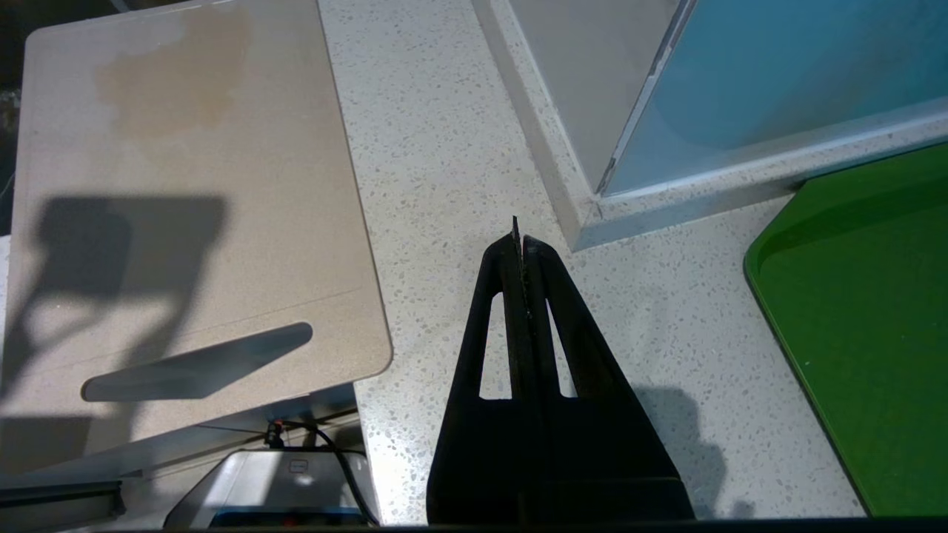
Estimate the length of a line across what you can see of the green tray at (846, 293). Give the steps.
True size ~ 20.5 cm
Opposite edges: (846, 169), (846, 468)
Size in the image = 468 - 169 = 299 px
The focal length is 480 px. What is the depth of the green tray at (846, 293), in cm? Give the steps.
Distance = focal length * true size / size in the image = 480 * 20.5 / 299 = 32.9 cm
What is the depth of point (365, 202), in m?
0.34
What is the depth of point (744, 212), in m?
0.35
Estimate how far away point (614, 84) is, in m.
0.25
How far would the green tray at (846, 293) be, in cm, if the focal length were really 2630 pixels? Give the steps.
Distance = focal length * true size / size in the image = 2630 * 20.5 / 299 = 180.3 cm
